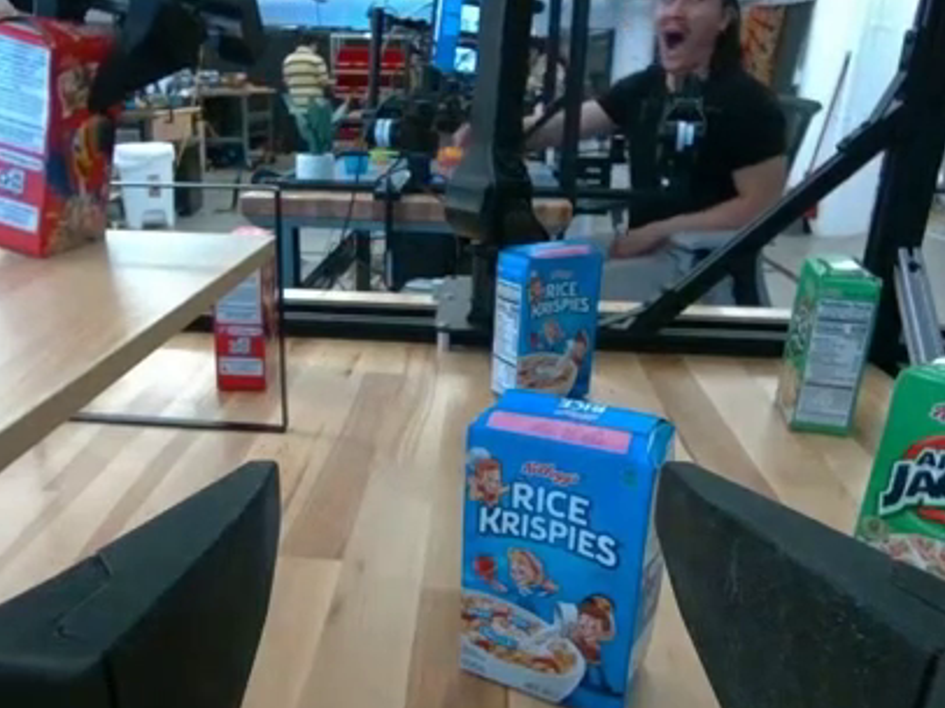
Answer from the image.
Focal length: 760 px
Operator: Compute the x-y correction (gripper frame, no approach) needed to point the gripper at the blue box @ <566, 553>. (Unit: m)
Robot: The in-plane displacement from the gripper axis to the blue box @ <566, 553> amounts to 0.050 m right and 0.112 m down.
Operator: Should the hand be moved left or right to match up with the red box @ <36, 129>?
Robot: To grasp the red box @ <36, 129>, the jaws have to slide left.
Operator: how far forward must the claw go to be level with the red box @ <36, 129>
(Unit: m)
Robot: Along the tool axis, the red box @ <36, 129> sits beyond the tool tip by 0.339 m.
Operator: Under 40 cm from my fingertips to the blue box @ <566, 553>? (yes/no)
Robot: Yes.
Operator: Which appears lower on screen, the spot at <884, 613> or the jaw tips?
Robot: The spot at <884, 613> is lower in the 2D image.
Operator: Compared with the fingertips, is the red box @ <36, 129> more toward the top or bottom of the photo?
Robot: The red box @ <36, 129> is closer to the top edge than the fingertips.
